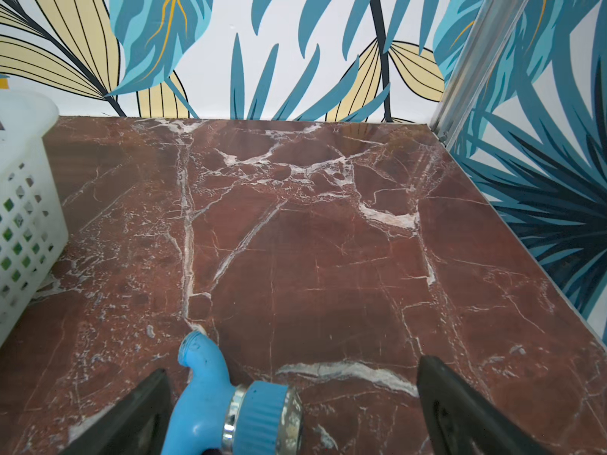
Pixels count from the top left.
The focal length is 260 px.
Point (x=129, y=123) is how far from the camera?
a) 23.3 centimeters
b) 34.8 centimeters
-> b
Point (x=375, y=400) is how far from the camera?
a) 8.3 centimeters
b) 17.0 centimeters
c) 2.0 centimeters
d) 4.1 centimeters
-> b
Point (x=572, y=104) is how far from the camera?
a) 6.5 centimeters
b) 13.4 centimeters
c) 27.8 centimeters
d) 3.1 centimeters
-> c
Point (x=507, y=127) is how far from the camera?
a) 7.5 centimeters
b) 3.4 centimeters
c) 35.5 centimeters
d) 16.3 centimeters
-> c
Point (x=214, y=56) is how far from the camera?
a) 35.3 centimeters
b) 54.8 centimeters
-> a
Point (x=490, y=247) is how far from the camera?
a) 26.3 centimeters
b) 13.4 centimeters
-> a
